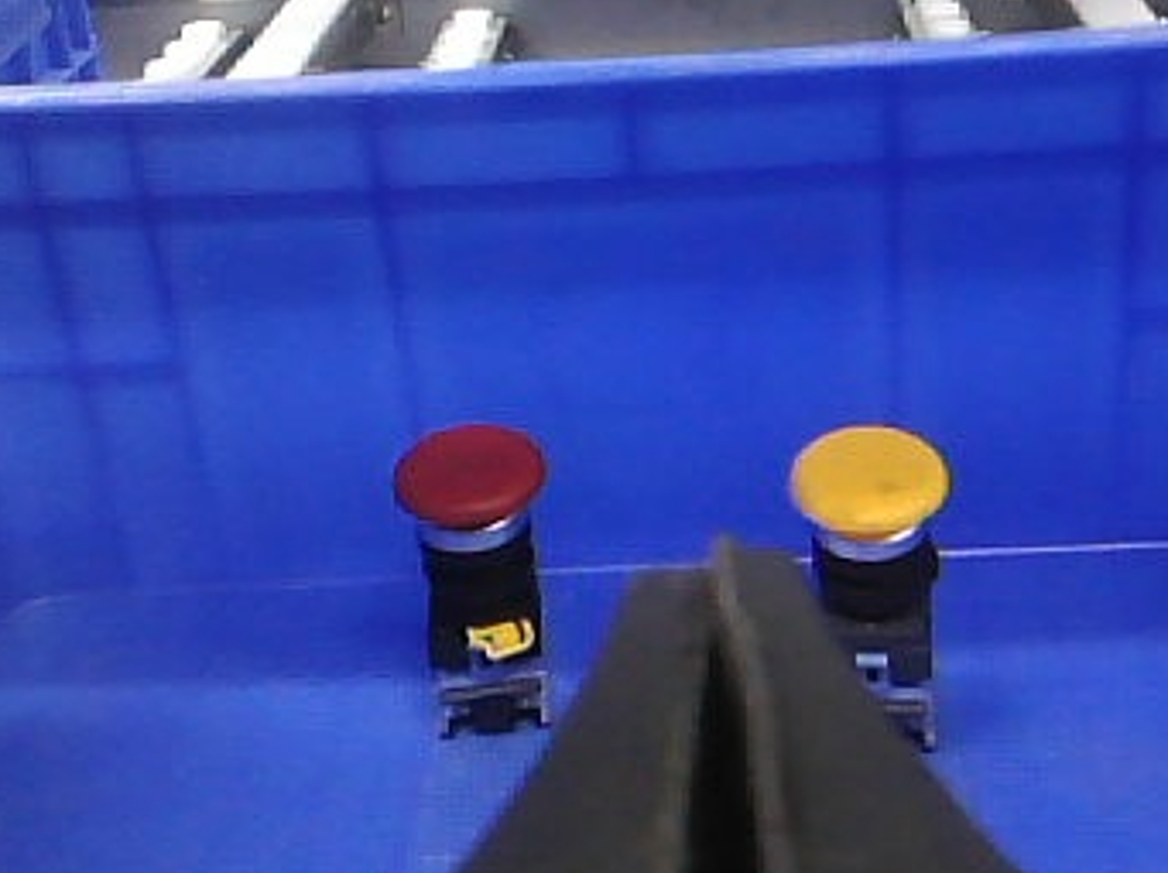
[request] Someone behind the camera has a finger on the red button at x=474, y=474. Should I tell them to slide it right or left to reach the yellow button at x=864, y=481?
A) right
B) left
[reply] A
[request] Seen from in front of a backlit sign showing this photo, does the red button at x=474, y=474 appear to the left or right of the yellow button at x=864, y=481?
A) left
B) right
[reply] A
